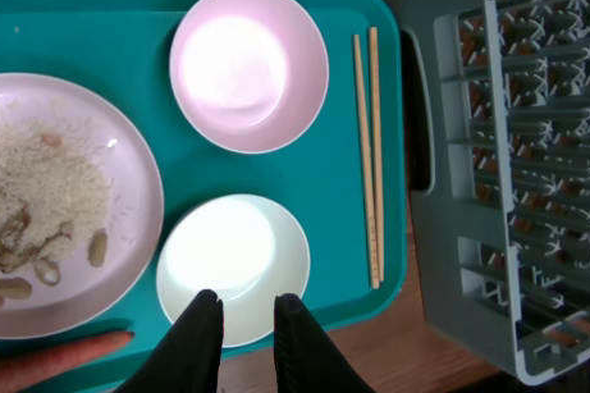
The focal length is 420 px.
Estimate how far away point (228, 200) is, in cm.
30.7
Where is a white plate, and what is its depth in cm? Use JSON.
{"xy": [62, 305], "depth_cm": 31.1}
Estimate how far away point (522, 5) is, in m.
0.377
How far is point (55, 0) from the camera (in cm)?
28.9
